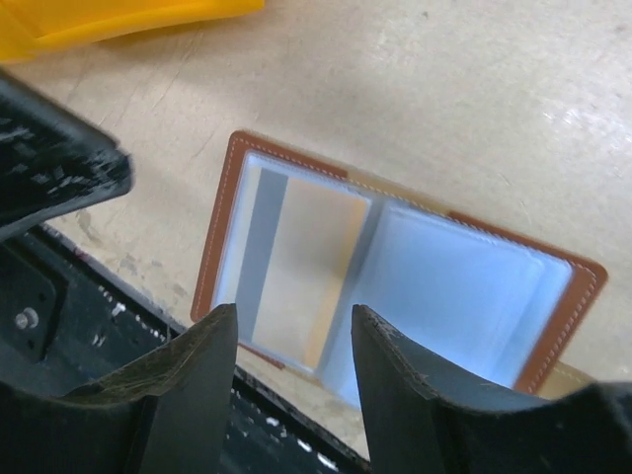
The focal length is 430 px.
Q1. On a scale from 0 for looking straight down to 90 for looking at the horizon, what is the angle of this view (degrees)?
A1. 25 degrees

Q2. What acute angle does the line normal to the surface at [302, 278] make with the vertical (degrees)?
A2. 3 degrees

